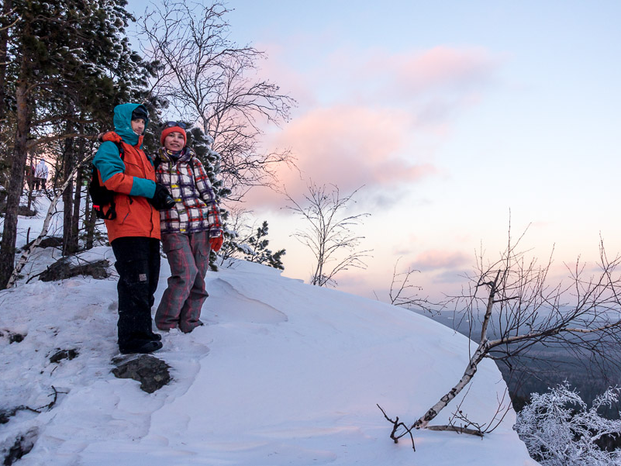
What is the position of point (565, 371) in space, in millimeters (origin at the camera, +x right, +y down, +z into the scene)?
(1623, 883, 2623)

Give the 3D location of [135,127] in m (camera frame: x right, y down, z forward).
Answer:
(-1.65, -1.00, 3.99)

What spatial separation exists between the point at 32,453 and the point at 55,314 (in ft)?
7.63

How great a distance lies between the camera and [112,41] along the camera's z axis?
24.8ft

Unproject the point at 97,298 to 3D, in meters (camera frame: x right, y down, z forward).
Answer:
(-2.49, 0.76, 4.94)

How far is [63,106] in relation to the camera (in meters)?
8.17

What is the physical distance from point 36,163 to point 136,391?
44.1ft

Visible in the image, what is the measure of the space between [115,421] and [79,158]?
7.35 m

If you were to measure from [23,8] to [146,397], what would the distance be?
6565 millimetres

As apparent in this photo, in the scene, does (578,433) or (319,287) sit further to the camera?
(578,433)

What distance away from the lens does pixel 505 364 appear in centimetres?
300

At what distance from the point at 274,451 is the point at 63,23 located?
745 cm

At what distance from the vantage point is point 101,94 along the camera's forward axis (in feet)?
22.9

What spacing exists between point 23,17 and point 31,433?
6531 millimetres

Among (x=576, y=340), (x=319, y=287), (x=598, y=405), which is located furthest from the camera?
(x=598, y=405)

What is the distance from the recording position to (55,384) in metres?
3.23

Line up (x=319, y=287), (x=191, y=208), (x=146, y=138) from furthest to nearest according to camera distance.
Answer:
(x=146, y=138), (x=319, y=287), (x=191, y=208)

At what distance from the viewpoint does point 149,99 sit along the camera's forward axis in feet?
30.5

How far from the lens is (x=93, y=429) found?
2.72 m

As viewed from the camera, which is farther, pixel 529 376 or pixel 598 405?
pixel 598 405

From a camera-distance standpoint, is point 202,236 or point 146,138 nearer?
point 202,236

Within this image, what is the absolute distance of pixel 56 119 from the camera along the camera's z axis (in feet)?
23.8

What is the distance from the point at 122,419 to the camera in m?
2.84
